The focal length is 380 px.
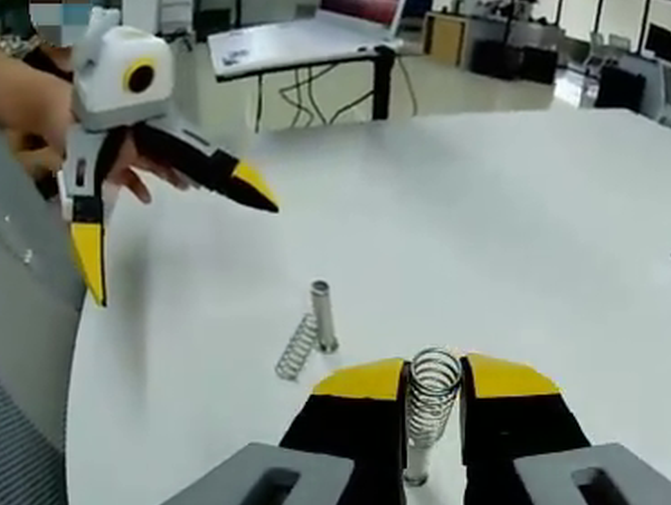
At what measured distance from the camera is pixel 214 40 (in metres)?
0.59

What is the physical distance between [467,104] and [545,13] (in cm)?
328.3

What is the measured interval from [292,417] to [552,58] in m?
5.51

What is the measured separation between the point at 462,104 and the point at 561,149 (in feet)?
10.22

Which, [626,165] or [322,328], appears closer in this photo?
[322,328]

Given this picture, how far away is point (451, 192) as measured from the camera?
441 mm

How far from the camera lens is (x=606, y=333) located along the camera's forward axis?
25.0 centimetres

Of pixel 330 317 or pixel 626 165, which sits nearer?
pixel 330 317

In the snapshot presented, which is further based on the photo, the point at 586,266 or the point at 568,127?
the point at 568,127

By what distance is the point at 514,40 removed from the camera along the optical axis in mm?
4225

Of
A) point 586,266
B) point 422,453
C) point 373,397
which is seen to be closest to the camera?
point 373,397

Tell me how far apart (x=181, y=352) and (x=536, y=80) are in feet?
17.76

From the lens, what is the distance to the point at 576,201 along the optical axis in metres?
0.42

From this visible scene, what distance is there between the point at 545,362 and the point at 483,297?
79 millimetres

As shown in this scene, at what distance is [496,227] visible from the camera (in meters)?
0.38

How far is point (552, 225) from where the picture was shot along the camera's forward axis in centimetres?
37.9

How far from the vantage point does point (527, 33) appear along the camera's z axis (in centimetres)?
417.7

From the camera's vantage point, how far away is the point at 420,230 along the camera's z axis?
0.38m

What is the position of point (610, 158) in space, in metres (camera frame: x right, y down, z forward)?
(0.477, -0.154, 0.531)

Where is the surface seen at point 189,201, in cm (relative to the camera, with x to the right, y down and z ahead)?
(-17.8, -5.4, 43.6)

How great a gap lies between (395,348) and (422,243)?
0.13 m

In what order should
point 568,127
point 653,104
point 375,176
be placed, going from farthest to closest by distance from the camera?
point 653,104, point 568,127, point 375,176

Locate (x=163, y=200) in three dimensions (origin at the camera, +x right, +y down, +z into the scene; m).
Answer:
(-0.216, -0.056, 0.441)
